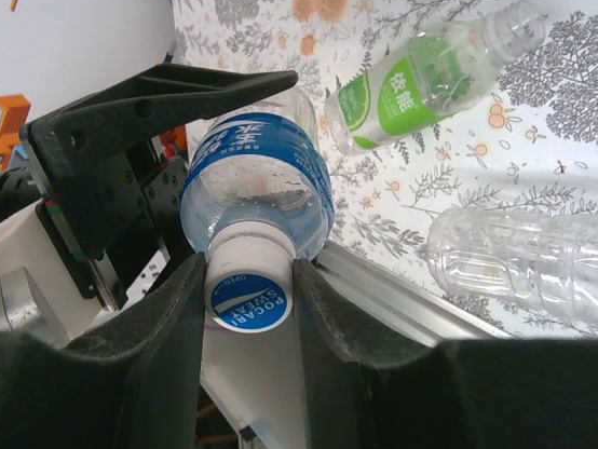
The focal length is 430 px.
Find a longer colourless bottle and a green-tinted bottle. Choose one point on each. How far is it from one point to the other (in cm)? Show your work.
Longer colourless bottle: pixel (522, 264), depth: about 30.7 cm
Green-tinted bottle: pixel (424, 81), depth: about 27.7 cm
Difference across the image: about 15.0 cm
Depth difference = 30.7 - 27.7 = 3.0 cm
Straight-line distance = sqrt(difference across the image^2 + depth difference^2) = sqrt(15.0^2 + 3.0^2) = 15.3 cm
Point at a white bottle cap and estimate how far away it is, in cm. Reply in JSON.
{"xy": [247, 288], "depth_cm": 13.2}
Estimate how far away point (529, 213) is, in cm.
29.4
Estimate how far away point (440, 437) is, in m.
0.041
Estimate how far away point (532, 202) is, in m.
0.292
